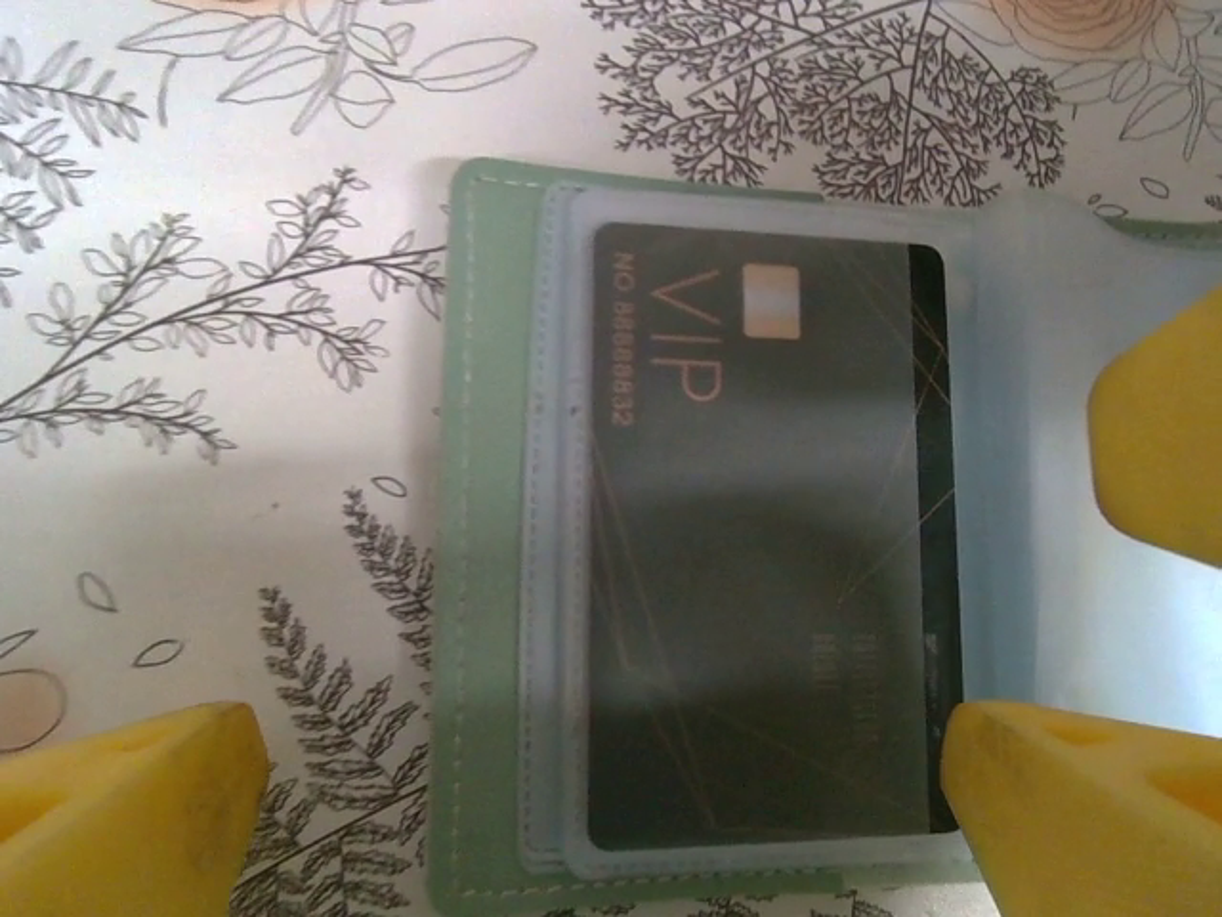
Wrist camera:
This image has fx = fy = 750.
How broad is the black VIP card at (774, 583)?
Options: 52 mm | 104 mm
Answer: 52 mm
Report the longest visible dimension of the black VIP card at (774, 583).
Options: 43 mm | 22 mm | 85 mm | 11 mm
Answer: 85 mm
At what distance from the camera does the sage-green card holder at (749, 520) appear?
Options: 67 mm | 104 mm
Answer: 104 mm
